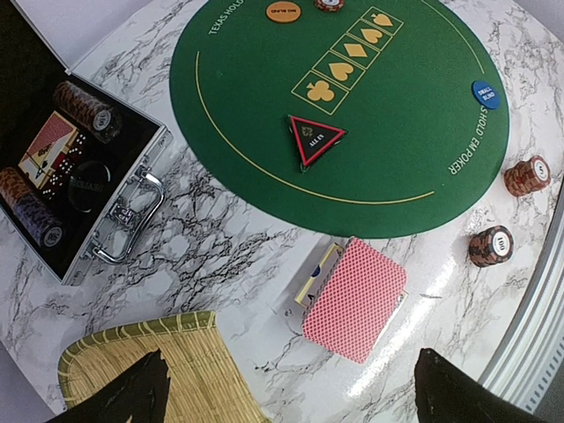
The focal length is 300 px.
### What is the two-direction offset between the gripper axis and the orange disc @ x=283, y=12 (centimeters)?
You'd move 0.8 centimetres left and 20.4 centimetres up.

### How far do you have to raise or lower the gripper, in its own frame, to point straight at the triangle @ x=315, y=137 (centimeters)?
Shift 3.7 centimetres up.

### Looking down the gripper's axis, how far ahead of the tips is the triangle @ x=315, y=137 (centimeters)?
That'd be 24.9 centimetres.

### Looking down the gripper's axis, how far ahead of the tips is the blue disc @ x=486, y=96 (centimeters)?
That'd be 31.3 centimetres.

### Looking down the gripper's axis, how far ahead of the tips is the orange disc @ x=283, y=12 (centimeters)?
That'd be 38.2 centimetres.

